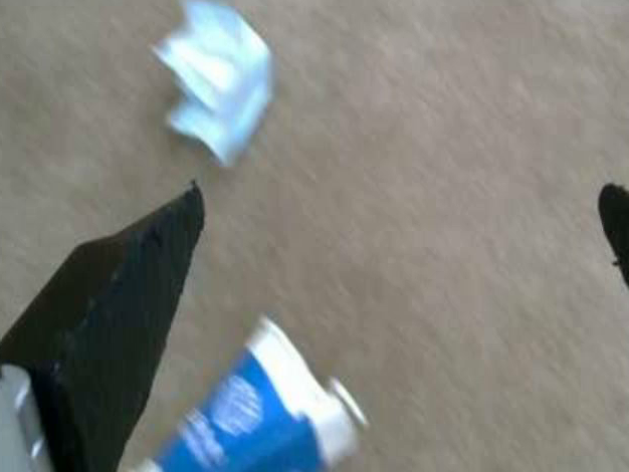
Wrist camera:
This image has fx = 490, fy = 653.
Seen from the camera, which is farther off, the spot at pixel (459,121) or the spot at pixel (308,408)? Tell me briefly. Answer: the spot at pixel (459,121)
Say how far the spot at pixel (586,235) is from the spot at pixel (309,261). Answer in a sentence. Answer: They're about 22.9 centimetres apart.
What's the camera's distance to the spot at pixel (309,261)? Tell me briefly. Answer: Somewhere near 39.4 centimetres.
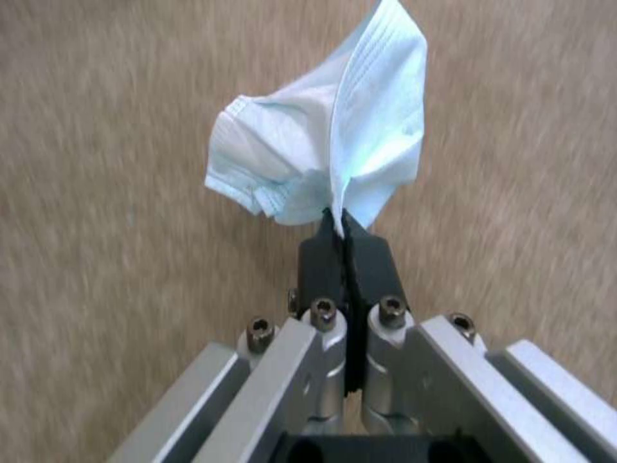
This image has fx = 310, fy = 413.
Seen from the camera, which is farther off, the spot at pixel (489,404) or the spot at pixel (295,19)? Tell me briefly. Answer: the spot at pixel (295,19)
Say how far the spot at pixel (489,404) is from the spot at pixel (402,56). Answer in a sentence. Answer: They're about 11.4 centimetres apart.
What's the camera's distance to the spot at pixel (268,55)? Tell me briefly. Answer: Somewhere near 24.8 centimetres.
